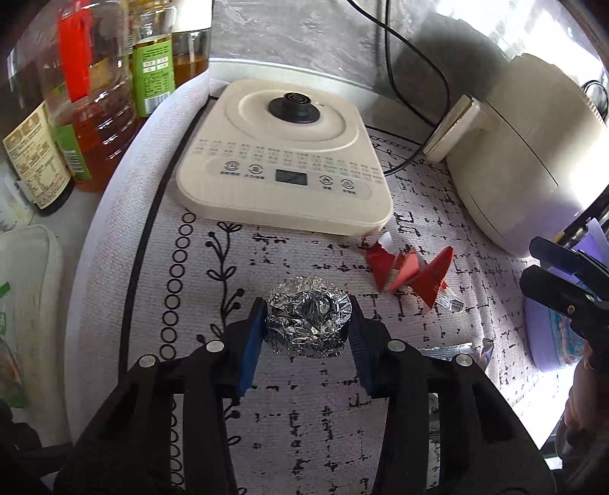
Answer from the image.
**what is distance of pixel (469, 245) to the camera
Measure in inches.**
9.0 inches.

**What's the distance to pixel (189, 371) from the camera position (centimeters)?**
6.1 centimeters.

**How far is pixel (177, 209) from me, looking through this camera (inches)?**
6.3 inches.

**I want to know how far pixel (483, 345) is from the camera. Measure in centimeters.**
16.4 centimeters.

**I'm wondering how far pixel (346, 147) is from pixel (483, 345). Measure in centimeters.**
23.8 centimeters.

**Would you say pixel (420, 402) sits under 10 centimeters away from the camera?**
Yes.

